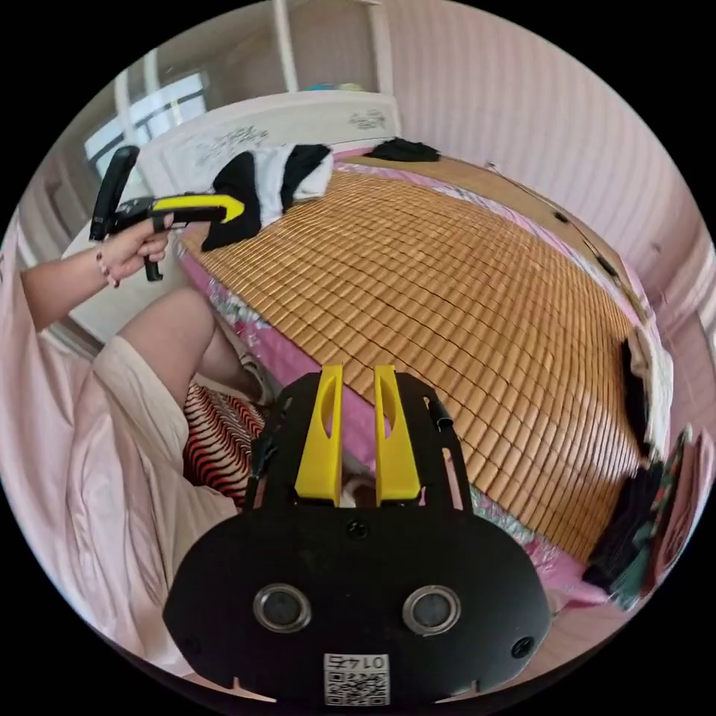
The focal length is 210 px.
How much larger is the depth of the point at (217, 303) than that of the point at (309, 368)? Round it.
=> 5 in
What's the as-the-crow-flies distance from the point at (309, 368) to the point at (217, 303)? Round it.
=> 14 in
